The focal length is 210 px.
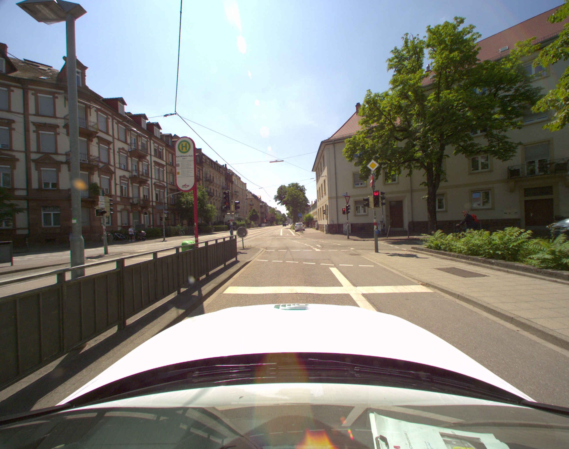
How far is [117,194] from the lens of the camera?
1056 inches

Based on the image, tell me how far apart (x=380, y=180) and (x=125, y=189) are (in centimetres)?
3177

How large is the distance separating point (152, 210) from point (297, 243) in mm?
27965

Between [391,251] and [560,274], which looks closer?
[560,274]

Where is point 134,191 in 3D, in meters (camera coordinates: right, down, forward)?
(-21.67, -4.47, 29.97)

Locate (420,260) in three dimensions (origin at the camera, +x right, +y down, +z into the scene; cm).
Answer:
(490, 136, 792)

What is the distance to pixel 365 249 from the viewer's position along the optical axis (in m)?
11.7

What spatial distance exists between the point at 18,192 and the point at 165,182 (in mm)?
17629

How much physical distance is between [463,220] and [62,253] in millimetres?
24615

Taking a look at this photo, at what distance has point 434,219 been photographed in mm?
16654

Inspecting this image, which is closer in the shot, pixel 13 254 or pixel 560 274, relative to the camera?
pixel 560 274

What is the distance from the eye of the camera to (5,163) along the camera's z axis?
19.9 m

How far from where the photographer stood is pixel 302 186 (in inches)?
2538

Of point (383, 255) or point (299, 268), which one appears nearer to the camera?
point (299, 268)

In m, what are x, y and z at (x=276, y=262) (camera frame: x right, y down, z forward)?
(-0.45, 1.52, 8.35)

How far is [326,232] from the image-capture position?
24656 mm

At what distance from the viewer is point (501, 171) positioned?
1679 centimetres

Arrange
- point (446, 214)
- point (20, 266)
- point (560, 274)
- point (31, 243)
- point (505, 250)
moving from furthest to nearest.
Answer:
point (31, 243) > point (446, 214) > point (20, 266) > point (505, 250) > point (560, 274)

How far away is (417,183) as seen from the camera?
20245 millimetres

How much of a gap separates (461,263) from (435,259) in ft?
3.13

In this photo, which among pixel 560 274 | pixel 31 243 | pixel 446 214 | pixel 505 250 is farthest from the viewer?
pixel 31 243

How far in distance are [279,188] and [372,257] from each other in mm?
56791

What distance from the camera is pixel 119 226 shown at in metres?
26.9
